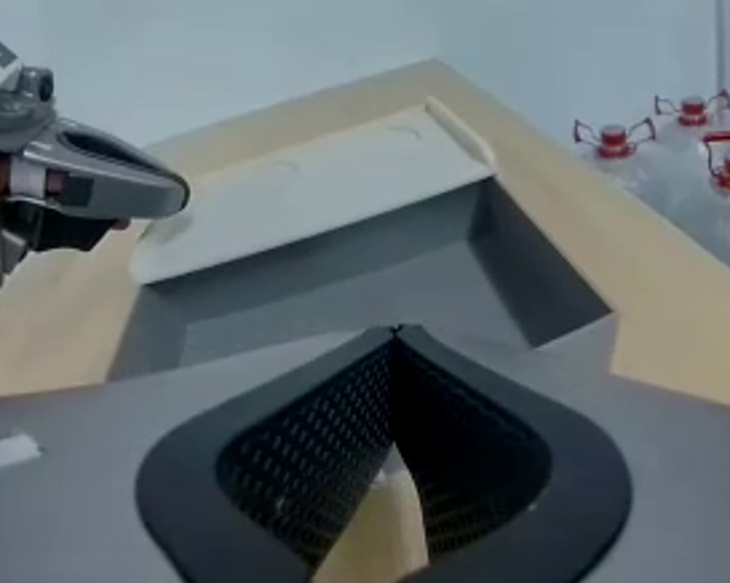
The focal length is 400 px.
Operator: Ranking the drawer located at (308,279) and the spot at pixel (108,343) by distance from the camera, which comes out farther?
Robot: spot at pixel (108,343)
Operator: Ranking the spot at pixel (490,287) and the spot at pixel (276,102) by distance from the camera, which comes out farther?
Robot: spot at pixel (276,102)
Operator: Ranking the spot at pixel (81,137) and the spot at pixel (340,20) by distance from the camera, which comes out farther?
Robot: spot at pixel (340,20)
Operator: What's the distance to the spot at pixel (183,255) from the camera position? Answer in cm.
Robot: 25.7
